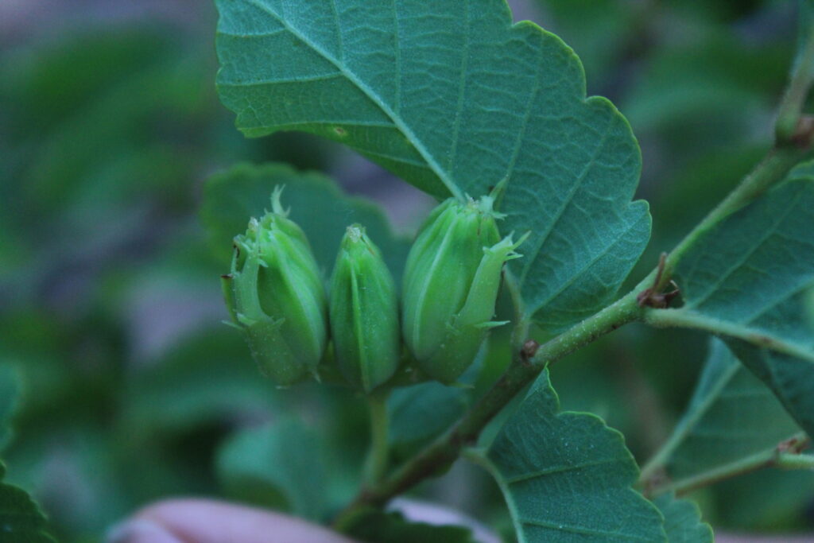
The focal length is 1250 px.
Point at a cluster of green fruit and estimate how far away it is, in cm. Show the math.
Pixel: (370, 297)
Endpoints: (230, 309), (499, 285)
Apparent size = sqrt((499 - 230)^2 + (309 - 285)^2) = 270 px
Physical size: about 1.9 cm
Depth = focal length * physical size / apparent size = 1250 * 1.9 / 270 = 8.8 cm
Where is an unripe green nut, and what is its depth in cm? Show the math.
Pixel: (277, 296)
Endpoints: (274, 191), (292, 382)
Apparent size = sqrt((292 - 274)^2 + (382 - 191)^2) = 192 px
Physical size: about 1.4 cm
Depth = focal length * physical size / apparent size = 1250 * 1.4 / 192 = 9.1 cm
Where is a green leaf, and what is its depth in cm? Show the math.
Pixel: (304, 211)
Endpoints: (205, 190), (407, 242)
Apparent size = sqrt((407 - 205)^2 + (242 - 190)^2) = 209 px
Physical size: about 1.8 cm
Depth = focal length * physical size / apparent size = 1250 * 1.8 / 209 = 10.8 cm
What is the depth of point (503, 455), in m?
0.093
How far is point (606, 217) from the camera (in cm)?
8.9
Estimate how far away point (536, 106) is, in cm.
8.8
